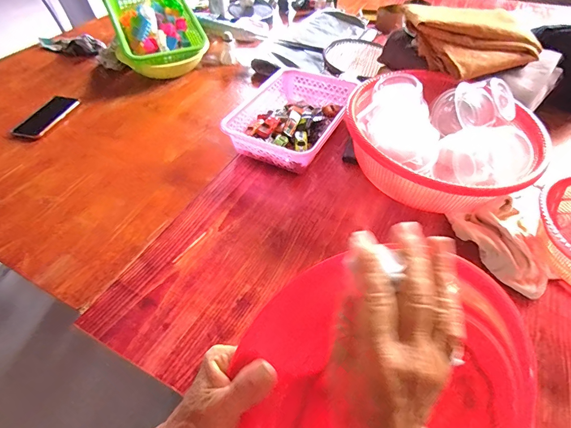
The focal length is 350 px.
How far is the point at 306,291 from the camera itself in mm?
253

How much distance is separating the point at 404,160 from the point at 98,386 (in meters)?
1.003

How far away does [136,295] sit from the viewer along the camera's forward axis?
538mm

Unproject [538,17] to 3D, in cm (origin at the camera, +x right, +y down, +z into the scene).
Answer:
(94.0, -72.9, 128.7)

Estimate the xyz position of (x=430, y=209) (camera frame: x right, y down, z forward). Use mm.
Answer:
(264, -8, 630)

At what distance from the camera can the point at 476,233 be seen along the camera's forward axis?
0.561 metres

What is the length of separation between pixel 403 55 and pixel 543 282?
0.561 metres

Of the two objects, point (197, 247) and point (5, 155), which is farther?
point (5, 155)

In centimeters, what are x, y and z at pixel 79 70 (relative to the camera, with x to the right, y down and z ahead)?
(-61.2, -42.5, 102.3)

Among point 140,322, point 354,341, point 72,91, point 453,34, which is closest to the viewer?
point 354,341

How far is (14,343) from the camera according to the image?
102.8cm

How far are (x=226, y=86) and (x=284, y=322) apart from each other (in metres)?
0.856

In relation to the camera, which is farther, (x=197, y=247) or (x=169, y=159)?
(x=169, y=159)

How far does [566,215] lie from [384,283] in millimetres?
590

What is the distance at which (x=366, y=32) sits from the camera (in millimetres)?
1160

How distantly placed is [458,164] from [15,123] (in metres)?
0.997

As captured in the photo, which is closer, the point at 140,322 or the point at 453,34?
the point at 140,322

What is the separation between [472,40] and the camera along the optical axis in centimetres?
72.3

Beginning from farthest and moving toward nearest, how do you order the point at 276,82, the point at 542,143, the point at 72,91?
the point at 72,91 → the point at 276,82 → the point at 542,143

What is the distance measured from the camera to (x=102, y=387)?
0.966m

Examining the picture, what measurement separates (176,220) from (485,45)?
725 millimetres

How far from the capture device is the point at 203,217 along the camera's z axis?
0.641 meters

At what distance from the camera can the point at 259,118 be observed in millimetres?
799
